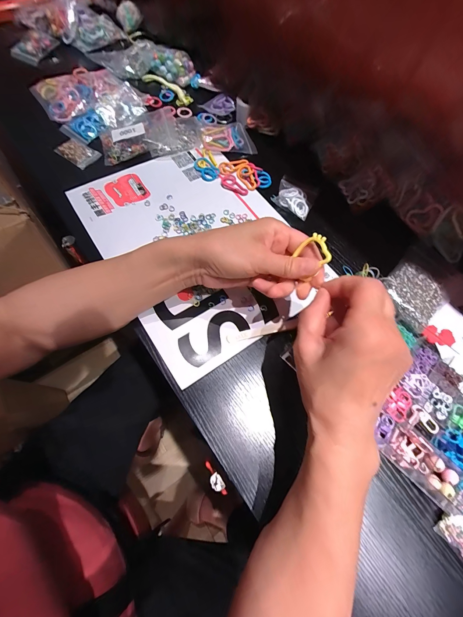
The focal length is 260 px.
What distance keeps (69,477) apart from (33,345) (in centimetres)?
30.3

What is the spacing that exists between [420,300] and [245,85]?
434 millimetres

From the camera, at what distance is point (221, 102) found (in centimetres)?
46.9

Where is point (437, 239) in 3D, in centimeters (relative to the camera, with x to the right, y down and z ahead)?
(28.6, -9.6, 36.4)

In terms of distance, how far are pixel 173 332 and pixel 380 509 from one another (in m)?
0.271

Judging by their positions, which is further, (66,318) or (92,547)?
(92,547)

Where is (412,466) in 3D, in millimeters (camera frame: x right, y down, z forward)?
(181, 158, 262)

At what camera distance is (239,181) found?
1.327 ft

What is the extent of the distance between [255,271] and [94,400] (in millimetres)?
444

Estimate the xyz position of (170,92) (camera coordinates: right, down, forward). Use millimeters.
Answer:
(-111, -395, 479)

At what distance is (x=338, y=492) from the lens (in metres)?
0.188

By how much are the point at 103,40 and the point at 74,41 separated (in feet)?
0.192

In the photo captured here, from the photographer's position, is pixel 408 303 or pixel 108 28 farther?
pixel 108 28

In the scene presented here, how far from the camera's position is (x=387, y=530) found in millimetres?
245

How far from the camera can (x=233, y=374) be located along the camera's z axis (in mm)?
293

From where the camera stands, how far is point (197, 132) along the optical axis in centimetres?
42.5

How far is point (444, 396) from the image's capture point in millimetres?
292

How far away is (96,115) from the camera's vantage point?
0.432 m

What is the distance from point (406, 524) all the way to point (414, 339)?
18.8cm

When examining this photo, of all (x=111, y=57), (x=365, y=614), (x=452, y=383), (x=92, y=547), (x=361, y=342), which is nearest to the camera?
(x=361, y=342)

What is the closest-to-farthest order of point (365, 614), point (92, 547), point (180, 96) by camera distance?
point (365, 614) < point (92, 547) < point (180, 96)

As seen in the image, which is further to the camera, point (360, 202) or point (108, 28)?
point (108, 28)

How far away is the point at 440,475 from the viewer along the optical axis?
258 millimetres
